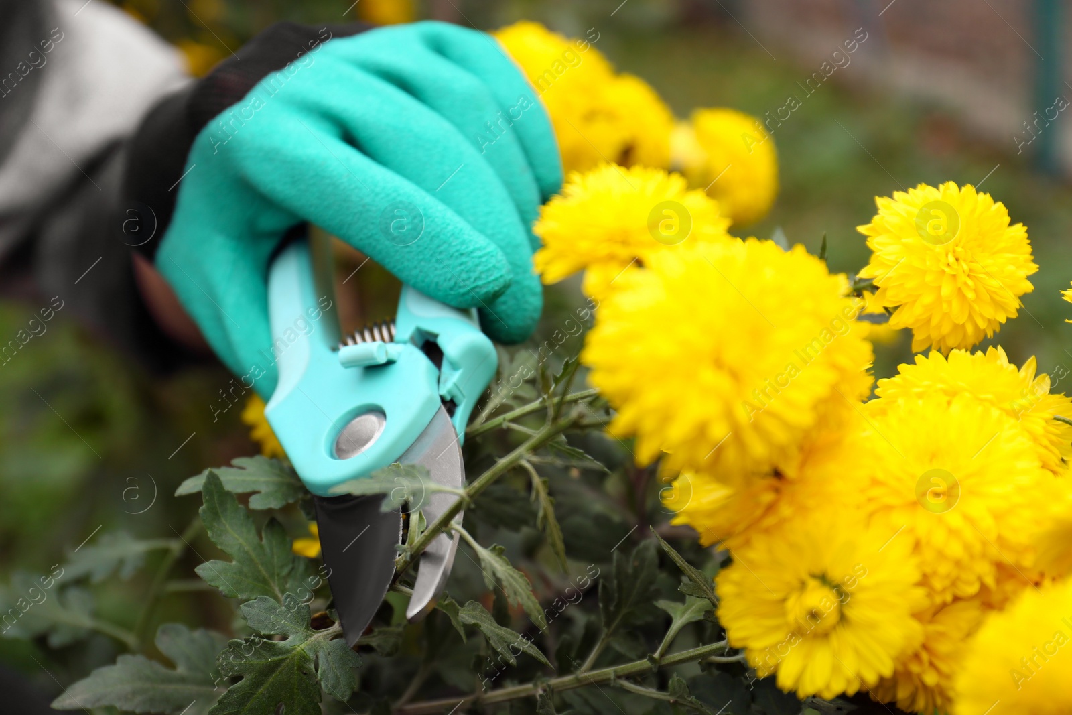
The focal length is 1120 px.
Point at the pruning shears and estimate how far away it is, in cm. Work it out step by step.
Position in the image: (371, 423)
Opposite edges: (326, 240), (410, 620)
Size in the image = √((410 − 326)² + (620 − 240)²) = 389 px
Actual size ≈ 11.1 cm
Distance from the camera = focal length × actual size ÷ size in the image = 1120 × 11.1 ÷ 389 = 32.0 cm
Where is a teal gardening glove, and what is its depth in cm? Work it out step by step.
Position in the image: (368, 183)
Opposite edges: (159, 248), (548, 125)
Size in the image = √((548 − 159)² + (248 − 125)²) = 408 px
Actual size ≈ 14.3 cm
Distance from the camera = focal length × actual size ÷ size in the image = 1120 × 14.3 ÷ 408 = 39.3 cm
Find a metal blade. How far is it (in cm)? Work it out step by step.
Position in the image: (433, 506)
Opposite edges: (425, 616), (442, 407)
Size in the image = √((442 − 425)² + (616 − 407)²) = 210 px
Actual size ≈ 5.7 cm
Distance from the camera = focal length × actual size ÷ size in the image = 1120 × 5.7 ÷ 210 = 30.4 cm
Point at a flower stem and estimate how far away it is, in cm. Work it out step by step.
Position in the image: (480, 487)
Opposite edges: (394, 566), (575, 414)
Size in the image = √((575 − 394)² + (566 − 414)²) = 236 px
Actual size ≈ 6.0 cm
Distance from the camera = focal length × actual size ÷ size in the image = 1120 × 6.0 ÷ 236 = 28.5 cm
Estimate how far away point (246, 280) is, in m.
0.413
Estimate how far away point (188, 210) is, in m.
0.427
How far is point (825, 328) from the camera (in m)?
0.253
